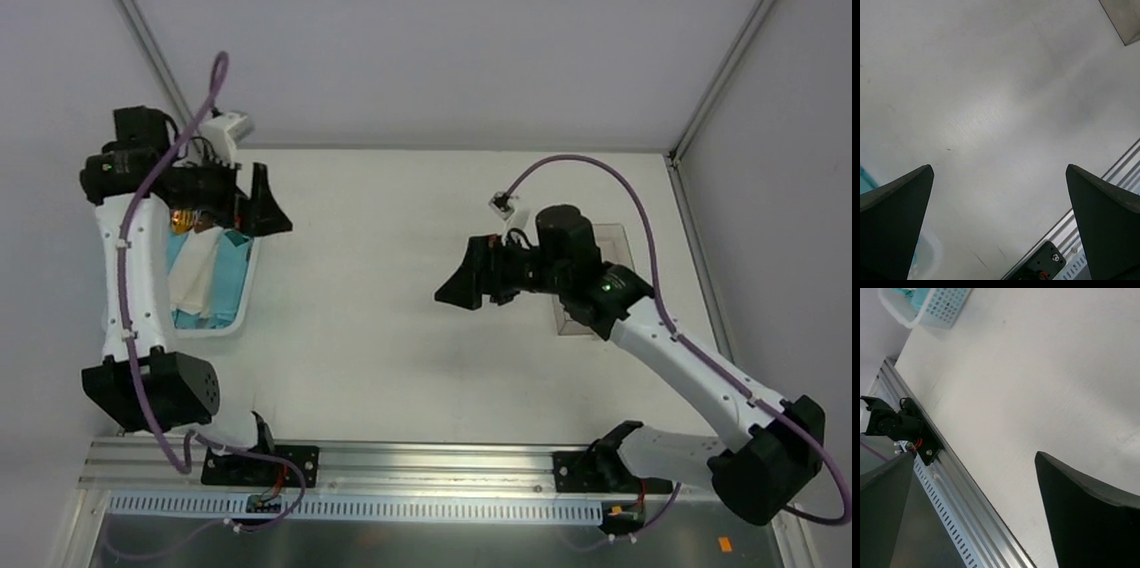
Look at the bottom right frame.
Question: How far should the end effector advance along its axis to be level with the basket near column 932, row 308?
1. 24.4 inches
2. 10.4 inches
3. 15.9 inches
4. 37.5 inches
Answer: 3

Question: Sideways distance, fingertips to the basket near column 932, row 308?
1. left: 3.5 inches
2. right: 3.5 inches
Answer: 1

